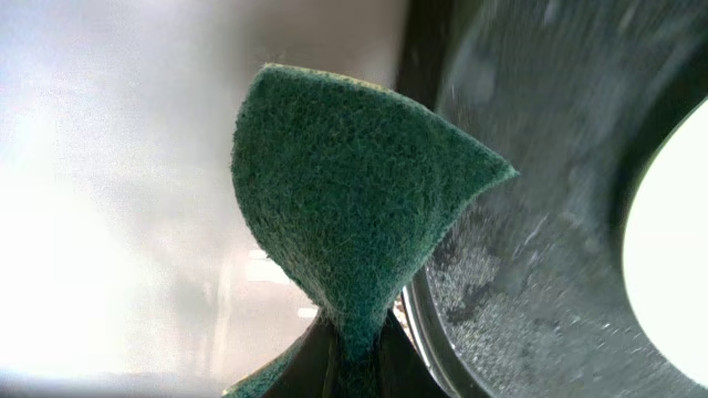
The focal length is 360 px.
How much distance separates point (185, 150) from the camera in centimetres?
14.7

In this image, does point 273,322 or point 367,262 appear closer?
point 367,262

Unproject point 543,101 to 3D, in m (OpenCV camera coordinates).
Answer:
(0.082, -0.043, 0.157)

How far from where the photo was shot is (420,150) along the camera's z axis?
0.269 feet

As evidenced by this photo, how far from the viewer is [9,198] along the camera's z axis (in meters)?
0.144

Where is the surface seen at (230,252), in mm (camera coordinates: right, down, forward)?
(-56, 24, 161)

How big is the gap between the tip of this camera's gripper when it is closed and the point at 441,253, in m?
0.088

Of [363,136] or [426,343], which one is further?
[426,343]

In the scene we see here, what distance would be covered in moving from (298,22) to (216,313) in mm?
133

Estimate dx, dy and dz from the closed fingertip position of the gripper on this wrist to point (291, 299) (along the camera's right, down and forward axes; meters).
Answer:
(-0.030, 0.013, 0.074)

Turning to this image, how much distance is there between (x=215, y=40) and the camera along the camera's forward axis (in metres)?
0.137

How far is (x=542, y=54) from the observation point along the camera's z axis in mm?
152

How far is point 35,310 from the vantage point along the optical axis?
15.7 cm

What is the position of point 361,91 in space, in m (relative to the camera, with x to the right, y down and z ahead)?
(0.001, -0.025, 0.081)

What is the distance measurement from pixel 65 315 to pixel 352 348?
0.509 ft

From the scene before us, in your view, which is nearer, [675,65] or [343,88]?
[343,88]

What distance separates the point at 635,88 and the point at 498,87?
6.5cm

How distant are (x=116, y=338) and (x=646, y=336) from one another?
27.8cm

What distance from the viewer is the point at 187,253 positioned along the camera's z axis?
0.159 metres

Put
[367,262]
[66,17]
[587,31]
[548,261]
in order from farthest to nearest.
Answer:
[548,261], [587,31], [66,17], [367,262]

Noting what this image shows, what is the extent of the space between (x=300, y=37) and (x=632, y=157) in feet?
0.531

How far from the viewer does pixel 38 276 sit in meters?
0.154

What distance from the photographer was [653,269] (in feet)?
0.619

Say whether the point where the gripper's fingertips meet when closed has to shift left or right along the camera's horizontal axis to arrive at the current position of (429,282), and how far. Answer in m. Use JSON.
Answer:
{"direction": "right", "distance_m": 0.036}

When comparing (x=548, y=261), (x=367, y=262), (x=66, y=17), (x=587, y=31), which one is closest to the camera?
(x=367, y=262)

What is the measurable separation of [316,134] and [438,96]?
87 mm

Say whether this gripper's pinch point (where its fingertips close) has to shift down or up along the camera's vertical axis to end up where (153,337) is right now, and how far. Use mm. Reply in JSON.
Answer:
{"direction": "down", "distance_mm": 32}
